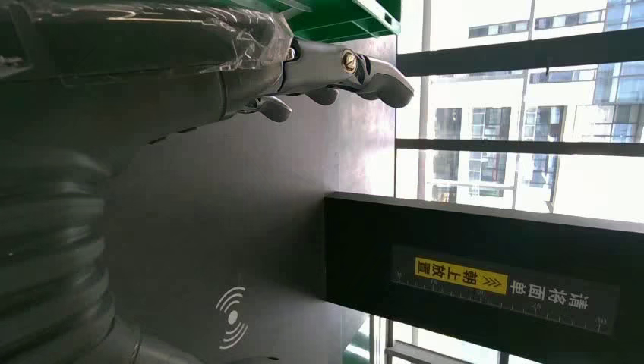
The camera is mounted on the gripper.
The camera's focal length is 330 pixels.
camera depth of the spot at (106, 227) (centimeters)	18.8
